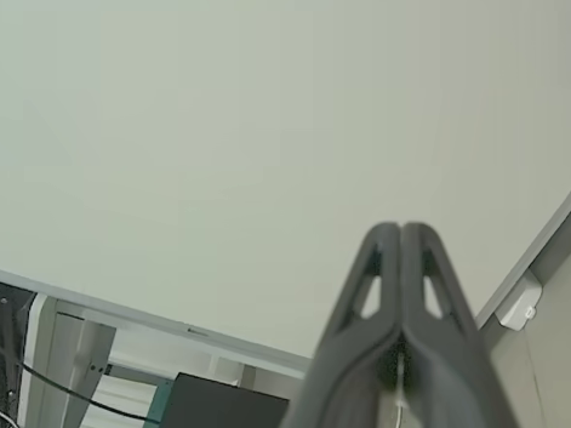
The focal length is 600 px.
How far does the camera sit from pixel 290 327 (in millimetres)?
1005

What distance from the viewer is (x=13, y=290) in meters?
1.074

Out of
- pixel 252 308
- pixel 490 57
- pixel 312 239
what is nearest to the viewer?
pixel 490 57

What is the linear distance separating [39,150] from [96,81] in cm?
14.0

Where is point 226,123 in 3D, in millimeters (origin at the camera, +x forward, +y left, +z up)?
(788, 74, 117)

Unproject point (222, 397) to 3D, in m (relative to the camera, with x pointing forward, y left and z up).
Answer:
(2.379, 0.237, -0.707)

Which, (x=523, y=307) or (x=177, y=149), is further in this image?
(x=523, y=307)

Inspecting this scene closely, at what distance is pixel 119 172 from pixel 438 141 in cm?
43.1

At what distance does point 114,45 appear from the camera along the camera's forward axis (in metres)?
0.744

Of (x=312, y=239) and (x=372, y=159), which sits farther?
(x=312, y=239)

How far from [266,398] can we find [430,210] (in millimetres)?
1831

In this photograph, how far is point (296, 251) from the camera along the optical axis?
903 millimetres

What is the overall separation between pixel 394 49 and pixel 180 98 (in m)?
0.274

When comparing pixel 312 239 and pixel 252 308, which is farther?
pixel 252 308

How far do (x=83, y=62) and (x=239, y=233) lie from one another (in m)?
0.302

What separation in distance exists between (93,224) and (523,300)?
668 mm

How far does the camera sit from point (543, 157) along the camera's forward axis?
0.757 metres

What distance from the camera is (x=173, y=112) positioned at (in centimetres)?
78.8

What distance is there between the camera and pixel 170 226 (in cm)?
89.9

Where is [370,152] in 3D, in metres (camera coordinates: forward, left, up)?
(0.787, -0.112, 0.083)

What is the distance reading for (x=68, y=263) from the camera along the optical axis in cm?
96.4

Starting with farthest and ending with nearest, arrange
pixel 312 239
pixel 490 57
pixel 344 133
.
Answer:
pixel 312 239 → pixel 344 133 → pixel 490 57

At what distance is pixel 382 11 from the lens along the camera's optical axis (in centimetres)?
67.5
